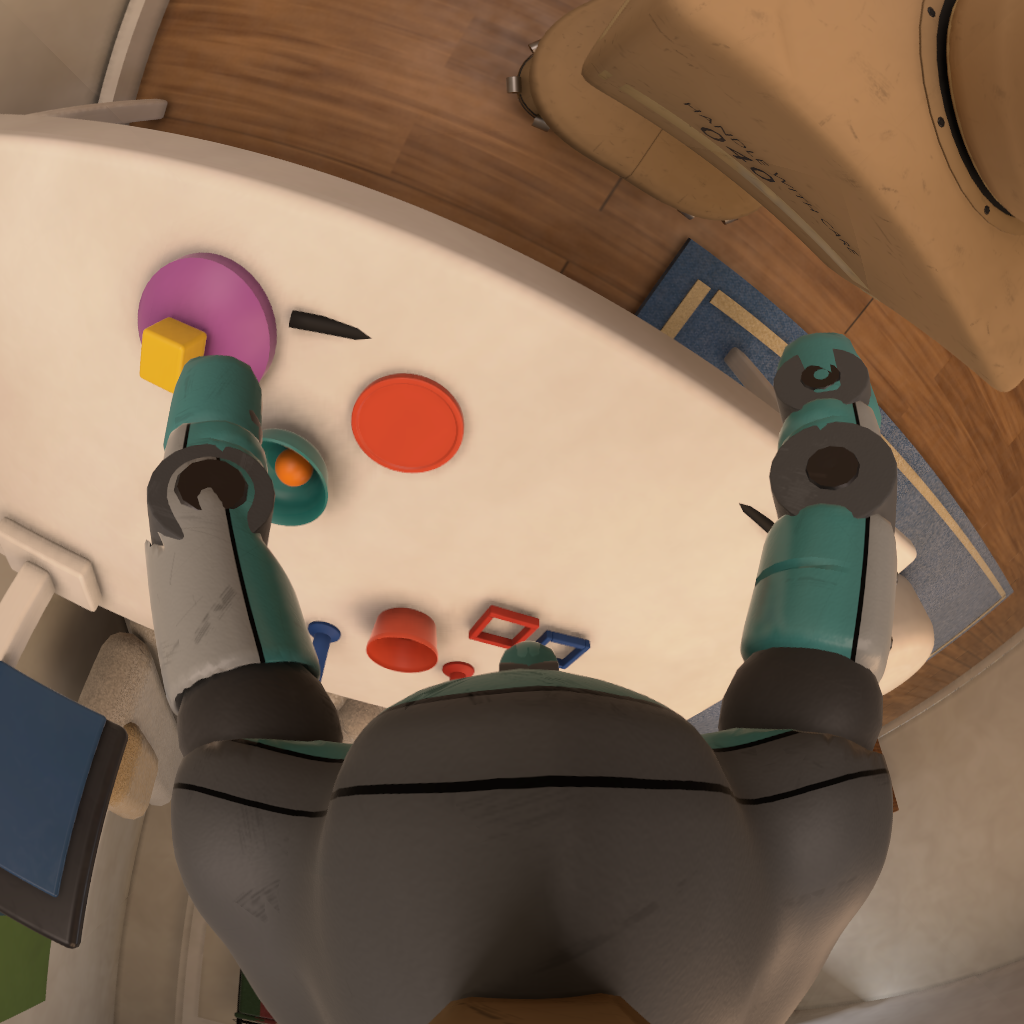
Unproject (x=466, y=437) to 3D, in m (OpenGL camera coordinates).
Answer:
(-0.042, 0.069, -0.444)

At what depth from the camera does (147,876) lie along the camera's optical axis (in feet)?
7.470

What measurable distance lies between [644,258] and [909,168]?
94.4 cm

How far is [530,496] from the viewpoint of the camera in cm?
49.5

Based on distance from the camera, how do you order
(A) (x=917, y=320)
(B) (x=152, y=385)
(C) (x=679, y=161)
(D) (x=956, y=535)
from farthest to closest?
(D) (x=956, y=535) → (C) (x=679, y=161) → (B) (x=152, y=385) → (A) (x=917, y=320)

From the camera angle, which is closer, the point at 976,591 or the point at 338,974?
the point at 338,974

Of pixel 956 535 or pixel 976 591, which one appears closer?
pixel 956 535

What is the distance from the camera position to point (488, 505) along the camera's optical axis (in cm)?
50.3

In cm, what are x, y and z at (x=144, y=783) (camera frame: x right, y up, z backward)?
(-132.5, -97.9, -119.7)

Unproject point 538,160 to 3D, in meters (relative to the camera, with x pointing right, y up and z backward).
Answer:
(0.056, 0.738, -0.832)

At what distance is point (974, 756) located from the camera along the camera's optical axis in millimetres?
2600

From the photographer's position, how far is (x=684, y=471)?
472 mm

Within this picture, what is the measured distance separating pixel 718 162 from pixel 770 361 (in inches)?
37.18

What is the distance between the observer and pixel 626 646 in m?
0.703

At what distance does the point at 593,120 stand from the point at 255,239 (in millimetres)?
594

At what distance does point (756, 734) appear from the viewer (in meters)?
0.048

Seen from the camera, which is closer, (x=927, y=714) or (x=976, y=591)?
(x=976, y=591)

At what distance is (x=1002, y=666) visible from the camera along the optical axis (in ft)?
8.803

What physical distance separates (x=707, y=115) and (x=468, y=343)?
0.836 feet

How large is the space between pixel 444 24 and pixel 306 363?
2.862ft

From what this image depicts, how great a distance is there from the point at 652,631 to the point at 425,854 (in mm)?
702

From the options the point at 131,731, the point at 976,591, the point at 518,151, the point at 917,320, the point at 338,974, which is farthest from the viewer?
the point at 976,591

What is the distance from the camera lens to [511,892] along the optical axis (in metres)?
0.023
